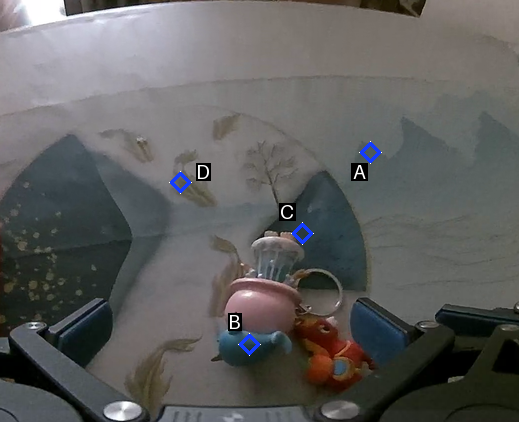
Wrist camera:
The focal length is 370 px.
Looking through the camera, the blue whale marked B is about 16.0 centimeters away.
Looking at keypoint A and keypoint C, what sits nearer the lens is keypoint C.
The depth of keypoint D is 24.1 centimeters.
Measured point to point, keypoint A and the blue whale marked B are 19.0 centimeters apart.
